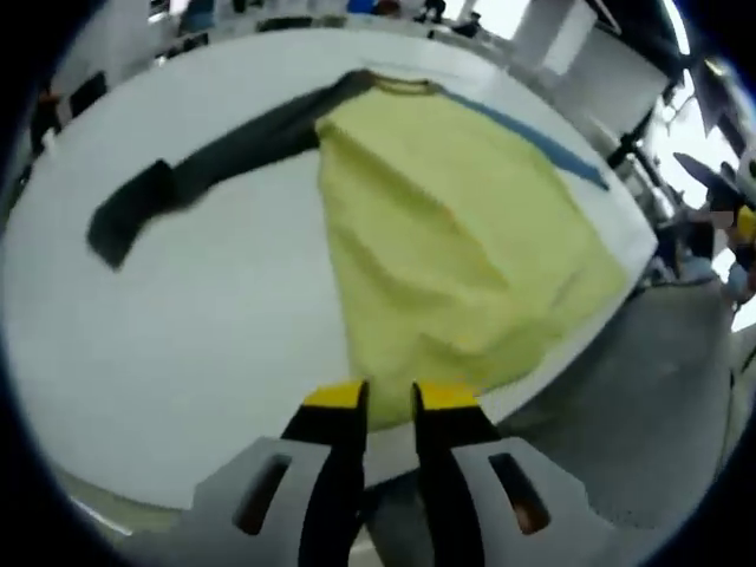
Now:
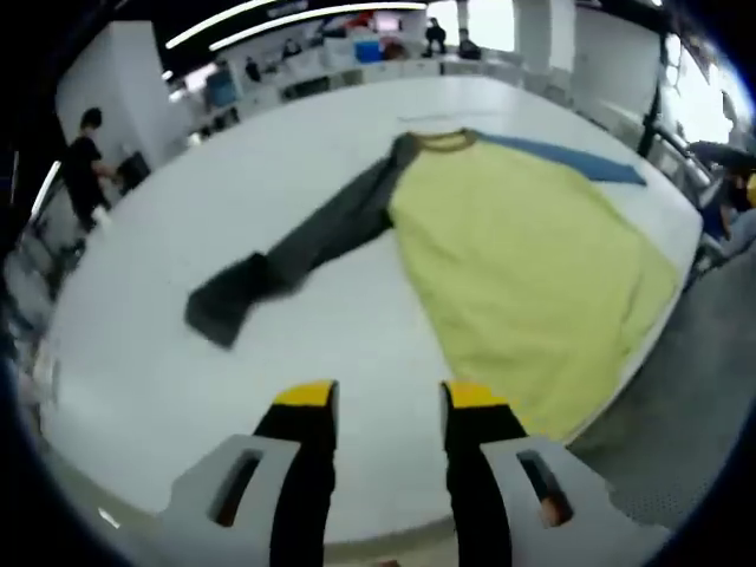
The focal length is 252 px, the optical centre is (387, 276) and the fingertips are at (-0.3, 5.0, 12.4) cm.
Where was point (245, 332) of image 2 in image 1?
[135, 251]
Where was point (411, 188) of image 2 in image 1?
[346, 115]
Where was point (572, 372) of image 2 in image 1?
[491, 342]
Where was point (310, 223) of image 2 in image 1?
[228, 137]
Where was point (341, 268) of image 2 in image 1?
[246, 184]
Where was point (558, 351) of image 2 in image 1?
[478, 313]
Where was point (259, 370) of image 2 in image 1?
[138, 294]
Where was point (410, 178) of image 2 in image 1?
[350, 107]
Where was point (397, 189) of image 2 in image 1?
[332, 114]
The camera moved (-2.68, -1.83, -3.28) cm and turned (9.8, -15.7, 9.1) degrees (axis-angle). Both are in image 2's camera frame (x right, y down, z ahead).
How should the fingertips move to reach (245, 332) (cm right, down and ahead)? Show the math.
In image 1: (135, 251)
Lens distortion: too large to triangulate
Estimated depth: about 20.5 cm
Right of the camera: about -13.4 cm
Down from the camera: about 5.3 cm
From the fingertips = (right, down, depth) - fingertips = (-13.4, 5.3, 20.5) - (-0.3, 5.0, 12.4) = (-13.1, 0.3, 8.1) cm
Between the fingers? no
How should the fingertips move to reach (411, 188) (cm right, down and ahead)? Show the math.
In image 1: (346, 115)
Lens distortion: too large to triangulate
Estimated depth: about 29.3 cm
Right of the camera: about 3.0 cm
Down from the camera: about -10.7 cm
From the fingertips = (right, down, depth) - fingertips = (3.0, -10.7, 29.3) - (-0.3, 5.0, 12.4) = (3.3, -15.7, 16.9) cm
Between the fingers? no
